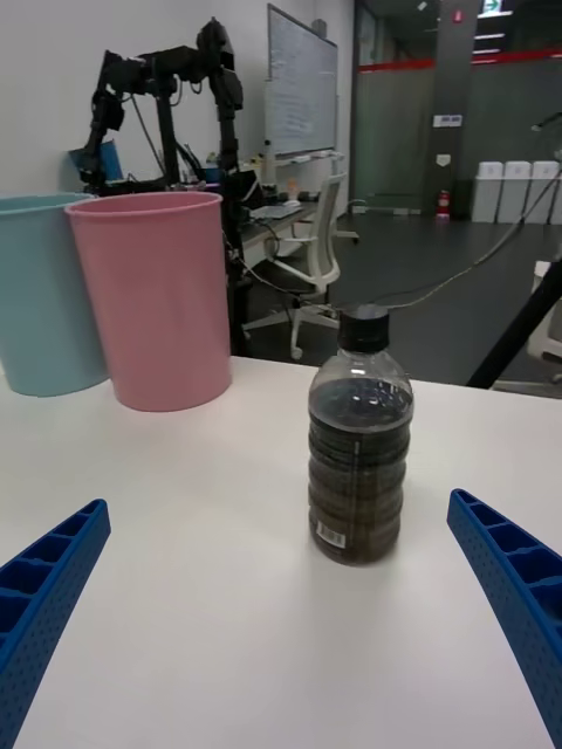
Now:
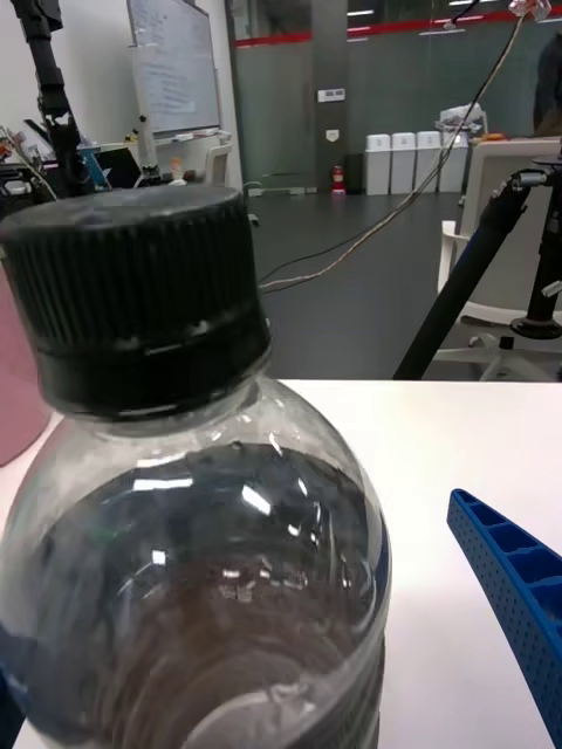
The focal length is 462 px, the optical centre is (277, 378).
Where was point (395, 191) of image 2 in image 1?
[501, 220]
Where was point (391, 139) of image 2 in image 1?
[504, 168]
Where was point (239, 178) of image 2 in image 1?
[346, 196]
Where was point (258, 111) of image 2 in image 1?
[372, 133]
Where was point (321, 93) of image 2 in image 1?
[437, 118]
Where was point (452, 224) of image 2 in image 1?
[546, 264]
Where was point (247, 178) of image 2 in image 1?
[353, 196]
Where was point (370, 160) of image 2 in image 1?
[479, 187]
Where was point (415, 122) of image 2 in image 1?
[533, 151]
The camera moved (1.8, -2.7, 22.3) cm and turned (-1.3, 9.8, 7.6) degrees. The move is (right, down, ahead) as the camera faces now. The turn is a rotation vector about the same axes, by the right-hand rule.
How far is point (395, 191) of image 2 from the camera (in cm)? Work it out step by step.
Match in image 1: (501, 220)
Lens distortion: small
With the camera's turn undone = (501, 220) rotated by (1.3, -9.8, -7.6) degrees = (390, 196)
Shift in x = 390 − 395 = -5 px, too small to triangulate
Estimated depth ≈ 578.9 cm
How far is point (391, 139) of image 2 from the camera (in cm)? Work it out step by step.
Match in image 1: (504, 168)
Lens distortion: small
With the camera's turn undone = (504, 168) rotated by (1.3, -9.8, -7.6) degrees = (387, 147)
Shift in y = 147 − 139 = 8 px, too small to triangulate
Estimated depth ≈ 549.0 cm
